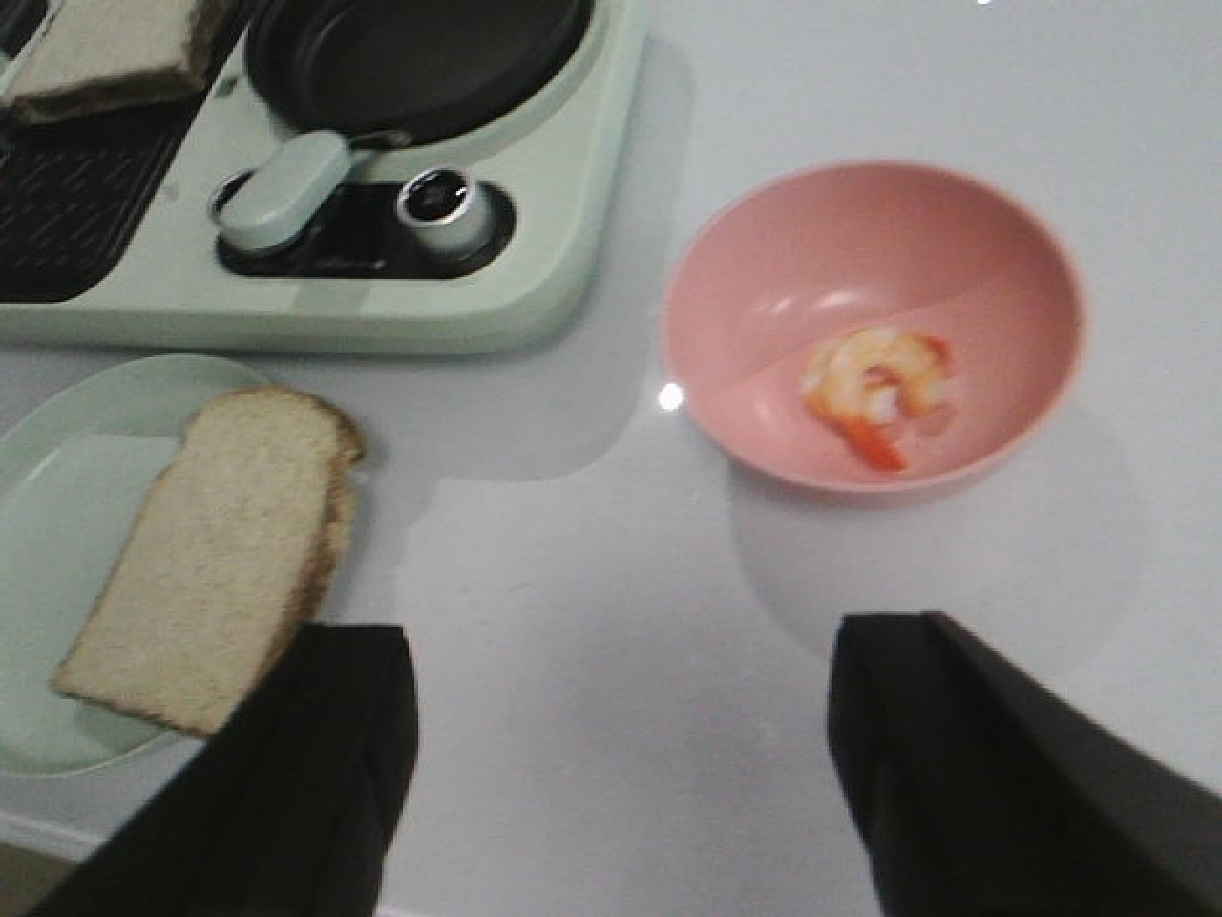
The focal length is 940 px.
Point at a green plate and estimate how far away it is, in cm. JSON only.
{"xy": [83, 459], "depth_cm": 42.9}
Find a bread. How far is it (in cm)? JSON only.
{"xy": [235, 545], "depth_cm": 35.3}
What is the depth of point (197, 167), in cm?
42.7
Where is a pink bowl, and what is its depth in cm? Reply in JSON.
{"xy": [825, 253], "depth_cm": 35.0}
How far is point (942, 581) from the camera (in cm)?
31.3
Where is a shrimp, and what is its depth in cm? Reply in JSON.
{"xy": [871, 377], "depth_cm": 34.0}
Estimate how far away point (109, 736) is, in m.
0.358
